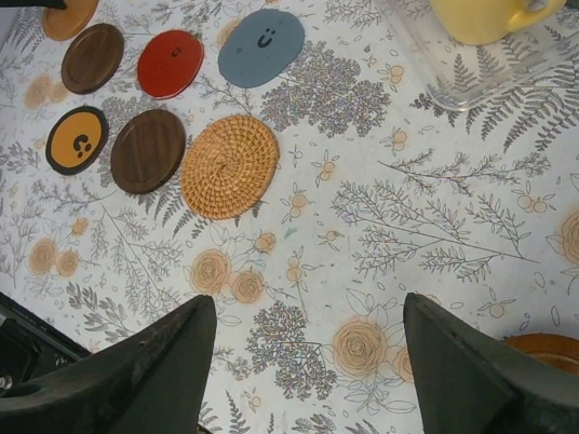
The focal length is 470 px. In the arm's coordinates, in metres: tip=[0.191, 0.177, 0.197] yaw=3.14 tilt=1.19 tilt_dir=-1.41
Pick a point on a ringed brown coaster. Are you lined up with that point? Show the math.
Ringed brown coaster: at (231, 159)
Going straight down, the gripper lands at: (423, 347)
Offset right in the picture ≈ -0.154 m
Offset up in the picture ≈ 0.169 m
Picture right, in the arm's axes = (cos(yaw), sin(yaw)) = (cos(3.14), sin(3.14)) = (-1.000, 0.002)
Picture up, in the arm's axes = (-sin(yaw), cos(yaw)) = (-0.002, -1.000)
Move = offset right · picture right + offset up · picture up = -0.154 · (-1.000, 0.002) + 0.169 · (-0.002, -1.000) = (0.154, -0.169) m
Goal = tip + move = (0.191, 0.177) + (0.154, -0.169) = (0.345, 0.008) m
Distance to move = √(0.154² + (-0.169)²) = 0.229 m
Lined up (within 0.02 m)? 0.229 ≥ 0.02, so no
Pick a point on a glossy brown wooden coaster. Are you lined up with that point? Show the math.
Glossy brown wooden coaster: at (563, 351)
Going straight down, the gripper lands at: (423, 347)
Offset right in the picture ≈ 0.085 m
Offset up in the picture ≈ -0.007 m
Picture right, in the arm's axes = (cos(yaw), sin(yaw)) = (cos(3.14), sin(3.14)) = (-1.000, 0.002)
Picture up, in the arm's axes = (-sin(yaw), cos(yaw)) = (-0.002, -1.000)
Move = offset right · picture right + offset up · picture up = 0.085 · (-1.000, 0.002) + (-0.007) · (-0.002, -1.000) = (-0.085, 0.007) m
Goal = tip + move = (0.191, 0.177) + (-0.085, 0.007) = (0.106, 0.184) m
Distance to move = √((-0.085)² + 0.007²) = 0.085 m
Lined up (within 0.02 m)? 0.085 ≥ 0.02, so no
